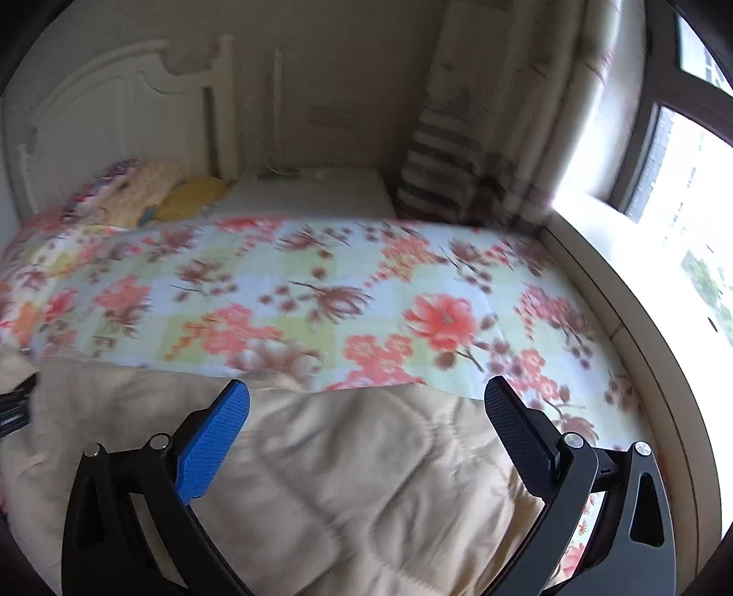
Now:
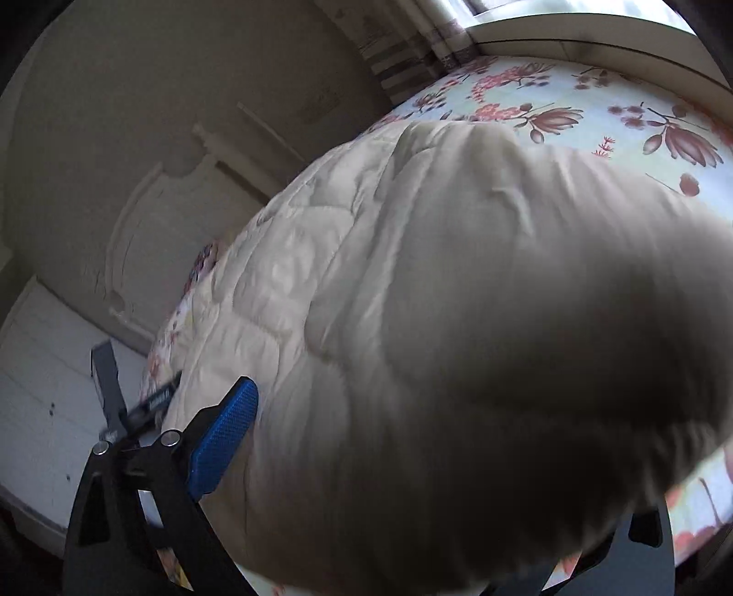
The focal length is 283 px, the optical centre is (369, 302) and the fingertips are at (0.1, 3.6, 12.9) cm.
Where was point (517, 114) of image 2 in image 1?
[555, 400]
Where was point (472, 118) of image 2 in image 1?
[516, 361]
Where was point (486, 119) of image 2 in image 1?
[529, 381]
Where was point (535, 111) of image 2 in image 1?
[569, 409]
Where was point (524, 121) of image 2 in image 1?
[558, 418]
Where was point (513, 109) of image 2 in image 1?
[554, 387]
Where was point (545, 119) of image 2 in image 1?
[572, 431]
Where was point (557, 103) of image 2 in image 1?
[586, 411]
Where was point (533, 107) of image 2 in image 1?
[569, 400]
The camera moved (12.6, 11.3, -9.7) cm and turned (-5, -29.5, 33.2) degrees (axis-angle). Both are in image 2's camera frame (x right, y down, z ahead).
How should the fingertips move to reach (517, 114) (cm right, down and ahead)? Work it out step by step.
In image 1: (555, 400)
Lens distortion: too large to triangulate
Depth by eye ≈ 18.6 cm
Right of the camera ≈ 13.2 cm
Down from the camera ≈ -16.8 cm
Offset = (right, down, depth) - fingertips = (13.2, -16.8, 18.6) - (0.1, 3.6, 12.9) = (13.1, -20.4, 5.7) cm
Between the fingers? no
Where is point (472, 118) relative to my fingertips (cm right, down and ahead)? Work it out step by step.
In image 1: (516, 361)
Lens distortion: large, but it has little effect on this depth
Corrected for the turn = (516, 361) rotated by (5, 29.5, -33.2) degrees = (803, 158)
Shift in x = 803 - 472 = 331 px
Pixels from centre = 803 - 369 = 434 px
Depth = (focal length × move right - pixels from centre × move ahead) / shift = (283 × 12.6 - 434 × (-9.7)) / 331 = (3565.8 - (-4209.8)) / 331 = 7775.6 / 331 = 23.5 cm
Right of the camera ≈ 10.7 cm
Down from the camera ≈ -19.2 cm
Offset = (right, down, depth) - fingertips = (10.7, -19.2, 23.5) - (0.1, 3.6, 12.9) = (10.6, -22.8, 10.6) cm
Between the fingers? no
